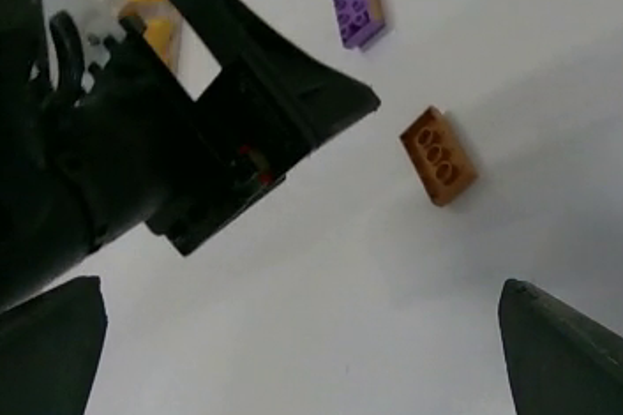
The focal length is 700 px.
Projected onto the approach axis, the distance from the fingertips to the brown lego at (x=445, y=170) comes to 22.0 cm.
